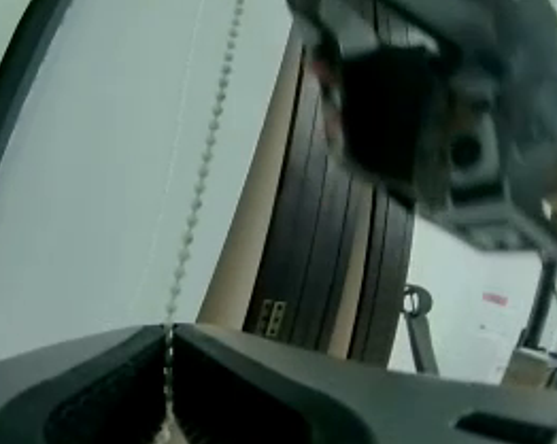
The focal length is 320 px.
### Estimate the camera's range to the spot at <15, 364>.
A. 0.060 meters B. 0.041 meters C. 0.090 meters
A

### Find the distance between the spot at <332, 411> and the camera.
A. 0.124 meters B. 0.067 meters
B

### The spot at <362, 39>: more than 0.1 meters from the lens or not?
A. Yes B. No
A

### Find the depth of the spot at <305, 158>.
A. 0.075 meters B. 0.477 meters C. 0.139 meters D. 0.257 meters
B

### I'm trying to tell which is farther from the camera, the spot at <177, 126> or the spot at <396, 294>.
A. the spot at <177, 126> B. the spot at <396, 294>
B

### For this image, is the spot at <419, 296> less than 3.8 meters away from the camera?
A. Yes B. No
A

### Report the point-to-point distance between the spot at <362, 39> and the spot at <177, 126>.
A. 0.203 meters B. 0.322 meters
A

